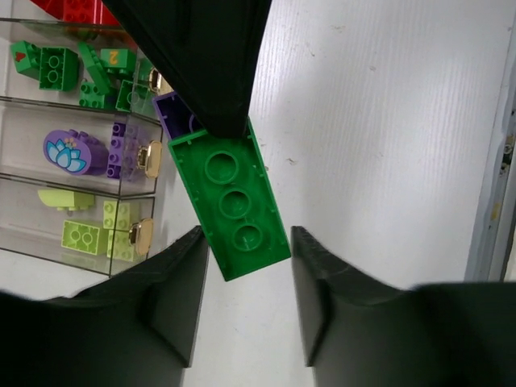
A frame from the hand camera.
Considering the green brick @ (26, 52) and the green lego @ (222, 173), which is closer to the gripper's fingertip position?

The green lego

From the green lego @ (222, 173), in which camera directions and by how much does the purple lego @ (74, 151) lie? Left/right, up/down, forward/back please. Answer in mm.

Left: 187 mm, then up: 41 mm, then forward: 218 mm

